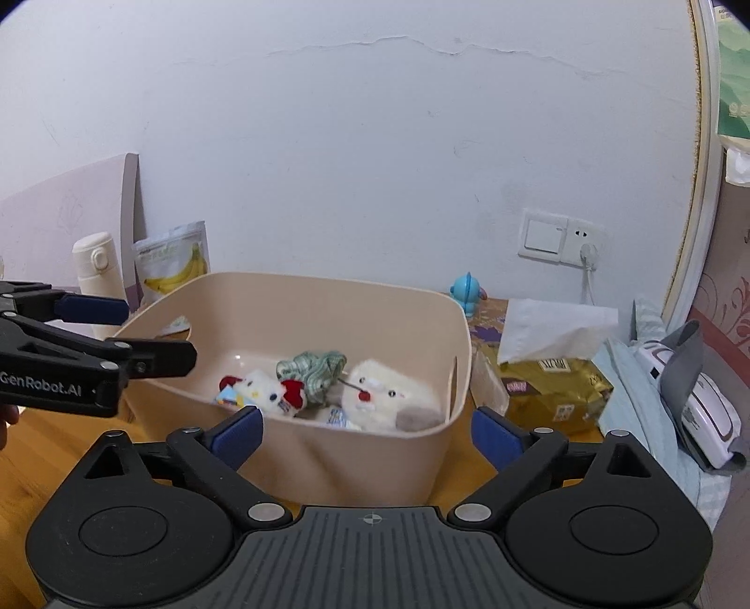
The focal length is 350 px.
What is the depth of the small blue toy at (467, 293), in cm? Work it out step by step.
Actual size ≈ 5.6 cm
Endpoints: (457, 278), (477, 306)
Size in the image = sqrt((477 - 457)^2 + (306 - 278)^2) = 34 px
Depth = focal length * actual size / size in the image = 350 * 5.6 / 34 = 57.6 cm
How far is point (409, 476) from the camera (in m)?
0.205
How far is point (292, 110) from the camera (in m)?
0.512
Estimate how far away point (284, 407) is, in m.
0.306
